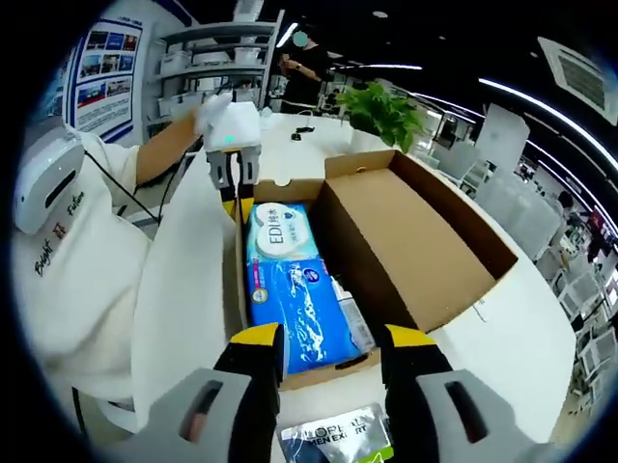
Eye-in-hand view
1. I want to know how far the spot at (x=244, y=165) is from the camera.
~27.0 cm
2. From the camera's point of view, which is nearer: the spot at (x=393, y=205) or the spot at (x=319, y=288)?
the spot at (x=319, y=288)
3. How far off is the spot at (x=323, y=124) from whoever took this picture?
~132.0 cm
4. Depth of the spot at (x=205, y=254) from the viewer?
~29.0 cm
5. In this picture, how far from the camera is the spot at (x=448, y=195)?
~27.0 cm
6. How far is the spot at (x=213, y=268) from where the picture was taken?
~27.5 cm
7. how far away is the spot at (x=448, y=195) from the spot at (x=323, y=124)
~130.0 cm
